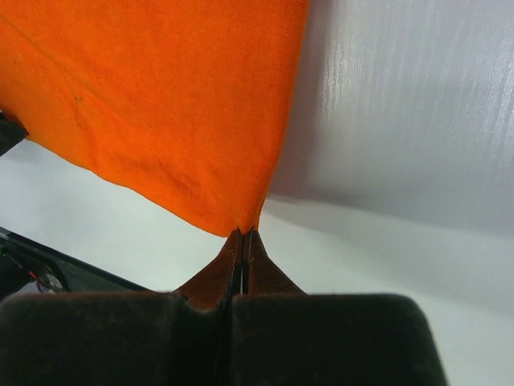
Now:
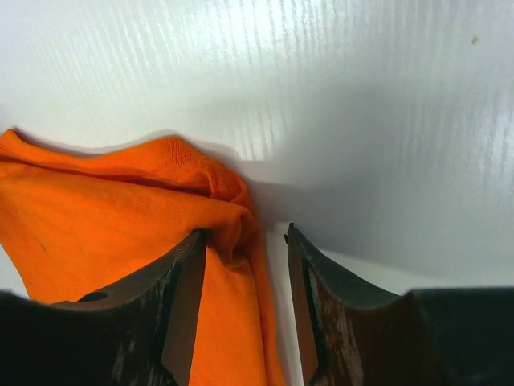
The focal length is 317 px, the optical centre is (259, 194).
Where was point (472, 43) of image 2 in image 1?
out of view
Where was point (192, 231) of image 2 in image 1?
moved
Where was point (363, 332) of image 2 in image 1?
on the gripper
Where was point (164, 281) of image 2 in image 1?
on the gripper
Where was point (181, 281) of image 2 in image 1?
on the gripper
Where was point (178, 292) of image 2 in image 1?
on the gripper
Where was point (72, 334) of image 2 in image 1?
on the gripper
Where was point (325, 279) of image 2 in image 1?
on the gripper
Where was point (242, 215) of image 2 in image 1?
moved
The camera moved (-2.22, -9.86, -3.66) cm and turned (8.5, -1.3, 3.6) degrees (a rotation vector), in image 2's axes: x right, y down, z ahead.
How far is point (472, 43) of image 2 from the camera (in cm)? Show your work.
Match in image 1: out of view, so can't triangulate
Depth by eye ≈ 8.7 cm
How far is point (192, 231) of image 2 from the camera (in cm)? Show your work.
Match in image 1: it moved, so can't triangulate
Depth by eye ≈ 15.2 cm
